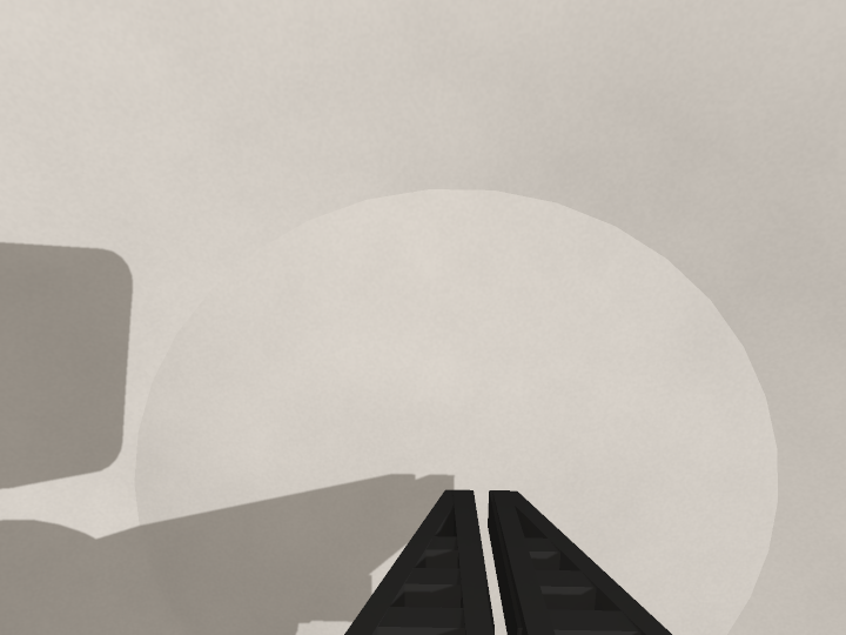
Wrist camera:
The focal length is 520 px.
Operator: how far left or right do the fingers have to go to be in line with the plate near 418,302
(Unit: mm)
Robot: Left: 12mm.
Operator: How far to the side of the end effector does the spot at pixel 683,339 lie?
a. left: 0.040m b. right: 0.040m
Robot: b.
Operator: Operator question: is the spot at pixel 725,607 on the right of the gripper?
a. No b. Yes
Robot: b.
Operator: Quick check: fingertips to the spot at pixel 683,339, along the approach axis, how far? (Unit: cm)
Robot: 1.3cm.
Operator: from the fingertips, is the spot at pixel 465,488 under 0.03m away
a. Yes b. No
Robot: a.
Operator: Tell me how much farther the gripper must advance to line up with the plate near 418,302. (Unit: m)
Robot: 0.013m.
